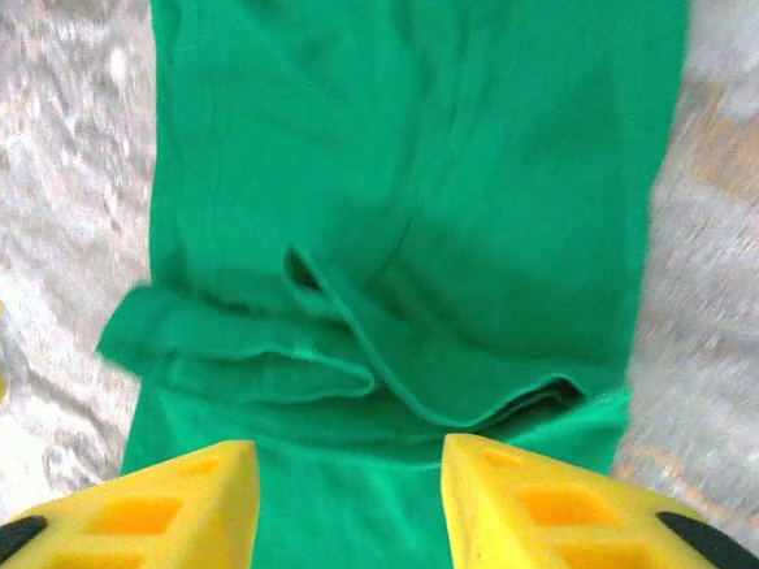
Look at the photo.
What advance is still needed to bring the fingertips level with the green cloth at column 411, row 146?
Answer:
The green cloth at column 411, row 146: 12 cm.
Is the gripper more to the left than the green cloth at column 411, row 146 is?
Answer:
yes
